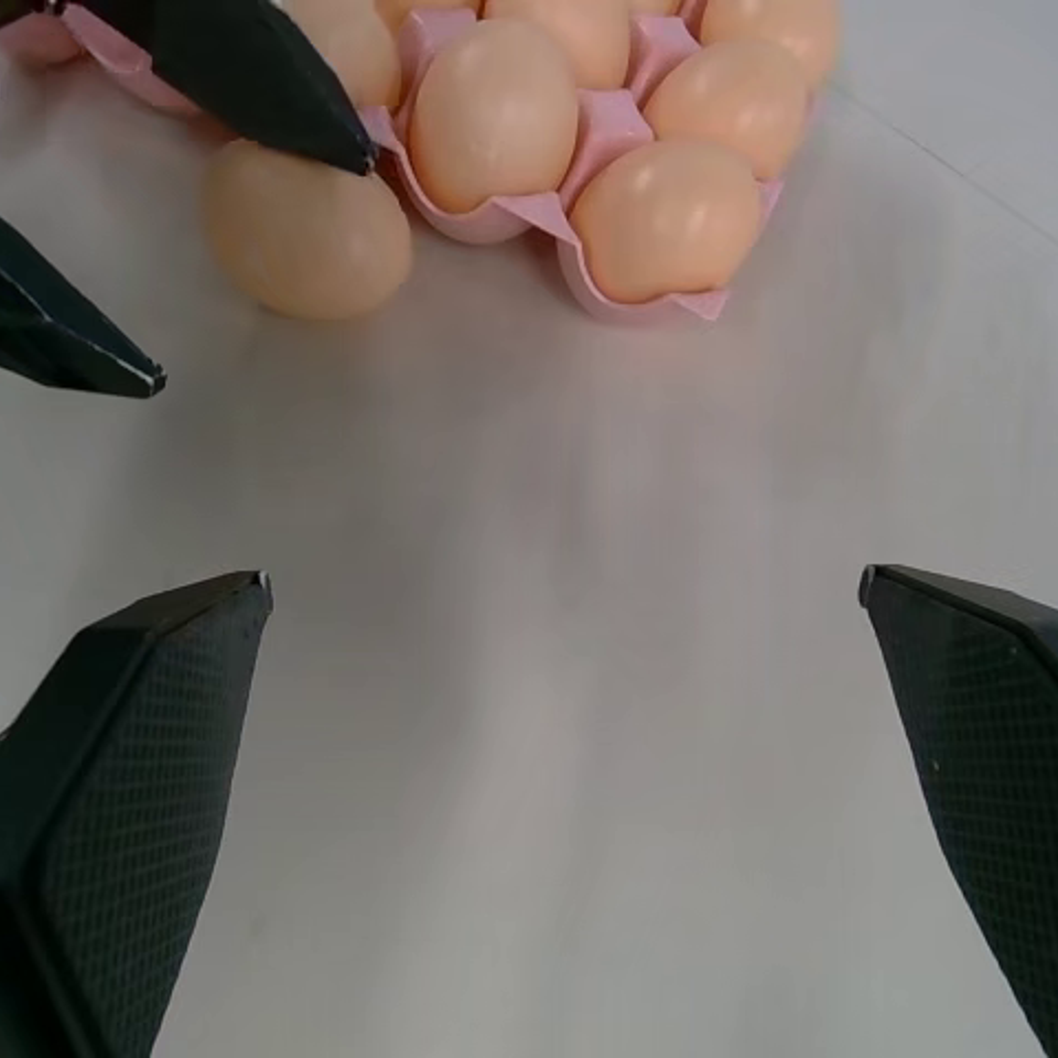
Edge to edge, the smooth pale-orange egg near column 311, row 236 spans 4.5 cm.
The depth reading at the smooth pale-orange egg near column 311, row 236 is 17.9 cm.
